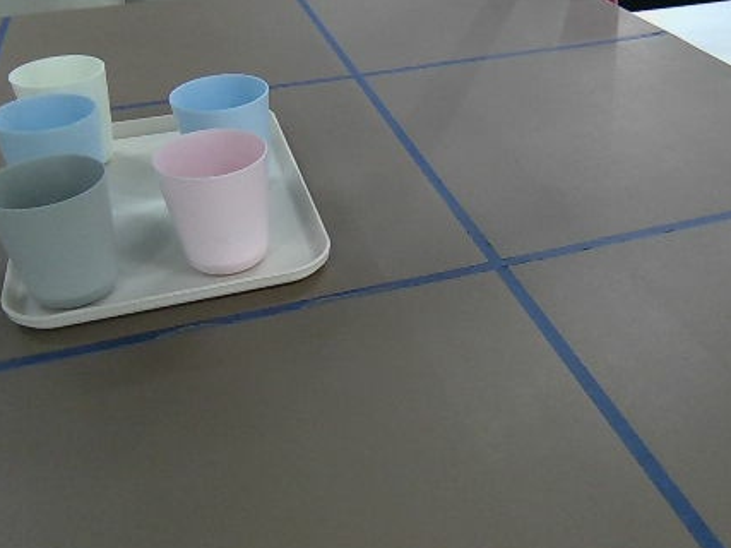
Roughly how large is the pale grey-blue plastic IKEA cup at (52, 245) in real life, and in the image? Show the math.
Actual size ≈ 9.9 cm
Opposite edges: (37, 160), (63, 306)
Size in the image = √((63 − 37)² + (306 − 160)²) = 148 px
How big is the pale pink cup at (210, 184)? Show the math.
Actual size ≈ 10.1 cm
Opposite edges: (209, 129), (212, 273)
Size in the image = √((212 − 209)² + (273 − 129)²) = 144 px
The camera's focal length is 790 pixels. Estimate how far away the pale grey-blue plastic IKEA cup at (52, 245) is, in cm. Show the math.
Depth = focal length × actual size ÷ size in the image = 790 × 9.9 ÷ 148 = 52.8 cm
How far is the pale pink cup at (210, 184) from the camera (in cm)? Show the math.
Depth = focal length × actual size ÷ size in the image = 790 × 10.1 ÷ 144 = 55.4 cm
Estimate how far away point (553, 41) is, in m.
0.961
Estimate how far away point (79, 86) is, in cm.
64.2
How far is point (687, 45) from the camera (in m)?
0.946
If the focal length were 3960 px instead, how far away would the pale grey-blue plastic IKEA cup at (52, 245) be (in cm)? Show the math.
Depth = focal length × actual size ÷ size in the image = 3960 × 9.9 ÷ 148 = 264.9 cm
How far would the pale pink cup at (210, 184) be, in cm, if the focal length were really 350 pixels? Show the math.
Depth = focal length × actual size ÷ size in the image = 350 × 10.1 ÷ 144 = 24.5 cm
